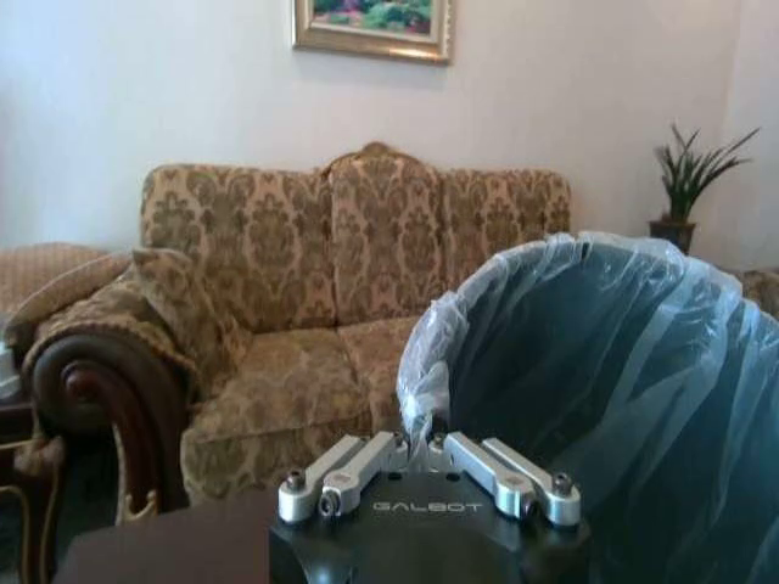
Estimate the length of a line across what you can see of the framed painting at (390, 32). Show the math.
Physical span ≈ 79.9 cm
Edges: (293, 32), (450, 32)
Span in the image = 450 - 293 = 157 px
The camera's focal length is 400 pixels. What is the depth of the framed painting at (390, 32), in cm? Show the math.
Distance from the camera = focal length * physical span / span in the image = 400 * 79.9 / 157 = 203.6 cm
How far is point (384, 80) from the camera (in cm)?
201.5
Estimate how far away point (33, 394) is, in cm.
99.9
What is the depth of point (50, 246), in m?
1.48
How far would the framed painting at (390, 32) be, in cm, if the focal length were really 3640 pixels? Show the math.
Distance from the camera = focal length * physical span / span in the image = 3640 * 79.9 / 157 = 1852.5 cm
